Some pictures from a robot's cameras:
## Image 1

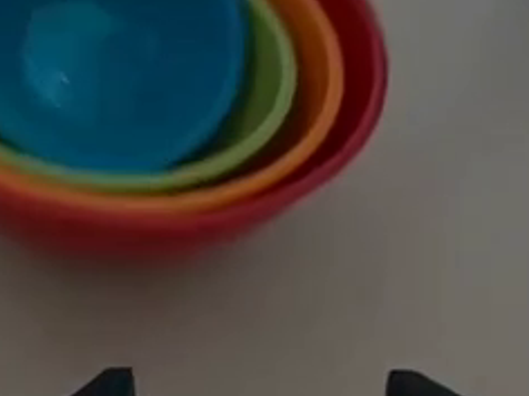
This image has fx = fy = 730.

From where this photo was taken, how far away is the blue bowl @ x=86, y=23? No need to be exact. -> 413 mm.
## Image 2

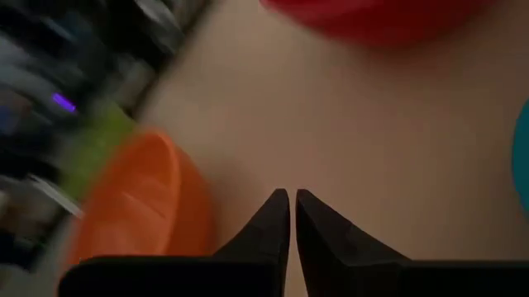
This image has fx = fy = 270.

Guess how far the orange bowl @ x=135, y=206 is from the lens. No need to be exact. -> 409 mm.
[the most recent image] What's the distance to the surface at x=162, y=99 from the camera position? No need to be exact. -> 516 mm.
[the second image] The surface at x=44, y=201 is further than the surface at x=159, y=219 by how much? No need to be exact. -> 310 mm.
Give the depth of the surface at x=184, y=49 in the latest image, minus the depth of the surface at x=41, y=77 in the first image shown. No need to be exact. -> 145 mm.
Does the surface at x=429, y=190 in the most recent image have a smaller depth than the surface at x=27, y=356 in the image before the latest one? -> Yep.
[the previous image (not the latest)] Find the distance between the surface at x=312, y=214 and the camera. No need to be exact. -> 450 mm.
